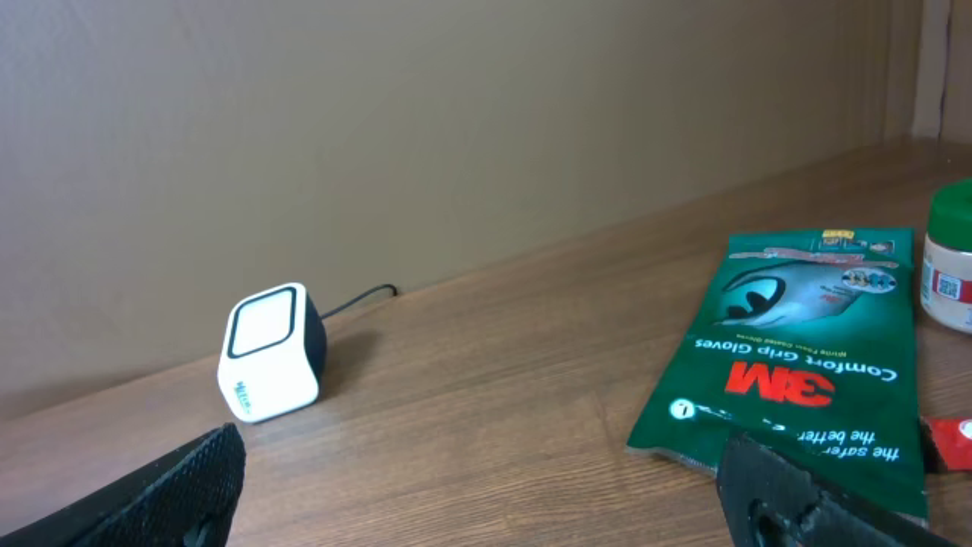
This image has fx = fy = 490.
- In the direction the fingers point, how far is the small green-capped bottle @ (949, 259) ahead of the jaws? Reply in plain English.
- Measured along the approach axis, the fingertips are short of the small green-capped bottle @ (949, 259) by 20.7 centimeters.
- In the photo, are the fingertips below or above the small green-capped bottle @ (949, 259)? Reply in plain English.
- The fingertips appear below the small green-capped bottle @ (949, 259) in the photo.
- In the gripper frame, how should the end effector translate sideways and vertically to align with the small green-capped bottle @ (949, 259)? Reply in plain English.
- To line the gripper up with the small green-capped bottle @ (949, 259) in its own frame, it should move 28.7 centimeters to the right and 4.7 centimeters down.
